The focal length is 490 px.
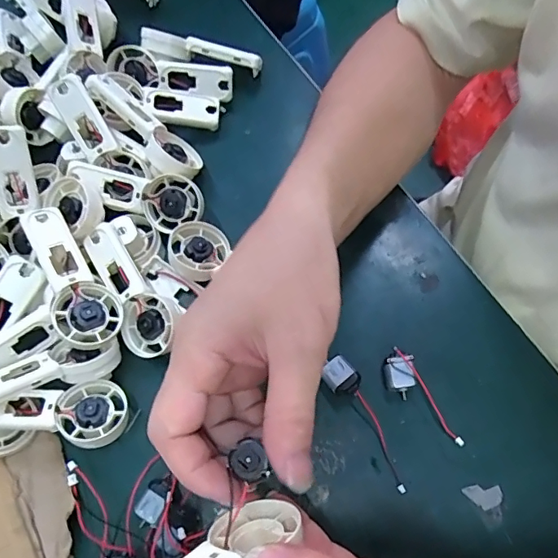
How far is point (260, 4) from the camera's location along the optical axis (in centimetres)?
64.8

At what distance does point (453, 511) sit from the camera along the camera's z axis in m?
0.284

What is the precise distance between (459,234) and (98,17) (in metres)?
0.331

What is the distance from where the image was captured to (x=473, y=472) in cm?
29.1

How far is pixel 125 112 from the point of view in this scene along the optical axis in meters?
0.358

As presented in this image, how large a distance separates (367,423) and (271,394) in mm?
125

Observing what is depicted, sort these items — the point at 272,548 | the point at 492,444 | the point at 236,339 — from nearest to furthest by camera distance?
the point at 272,548
the point at 236,339
the point at 492,444

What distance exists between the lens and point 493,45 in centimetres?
32.6

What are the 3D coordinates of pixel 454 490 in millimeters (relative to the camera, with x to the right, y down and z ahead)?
(107, 130, 289)

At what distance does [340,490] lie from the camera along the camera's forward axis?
29.4 cm

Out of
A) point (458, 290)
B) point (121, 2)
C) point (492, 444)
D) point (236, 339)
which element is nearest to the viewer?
point (236, 339)

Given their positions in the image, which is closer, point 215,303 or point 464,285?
point 215,303

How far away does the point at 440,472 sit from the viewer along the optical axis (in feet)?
0.962

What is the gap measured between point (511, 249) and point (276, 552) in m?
0.268

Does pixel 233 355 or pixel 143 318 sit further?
pixel 143 318

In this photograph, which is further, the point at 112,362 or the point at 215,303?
the point at 112,362

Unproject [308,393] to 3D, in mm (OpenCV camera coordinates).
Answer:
(13, 49, 206)

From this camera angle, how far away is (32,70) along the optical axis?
41.3 cm

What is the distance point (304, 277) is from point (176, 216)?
16.3 cm

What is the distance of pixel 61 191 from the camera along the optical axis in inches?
13.45

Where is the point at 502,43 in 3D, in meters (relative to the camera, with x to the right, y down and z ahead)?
(0.146, -0.152, 0.329)

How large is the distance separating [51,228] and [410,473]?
270 millimetres

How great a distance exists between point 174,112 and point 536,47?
24.6cm
